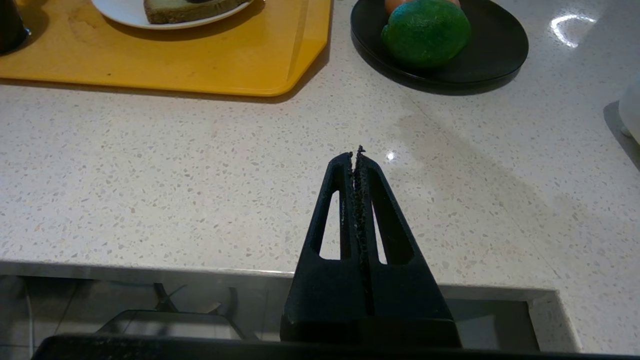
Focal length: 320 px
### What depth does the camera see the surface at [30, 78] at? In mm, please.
About 312 mm from the camera.

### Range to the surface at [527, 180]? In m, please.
Approximately 0.278 m.

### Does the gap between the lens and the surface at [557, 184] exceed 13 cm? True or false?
True.

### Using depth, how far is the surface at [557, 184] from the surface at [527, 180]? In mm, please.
It comes to 25 mm.

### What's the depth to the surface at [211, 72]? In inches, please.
13.2 in or so.

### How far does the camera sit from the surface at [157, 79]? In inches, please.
It's about 12.8 in away.

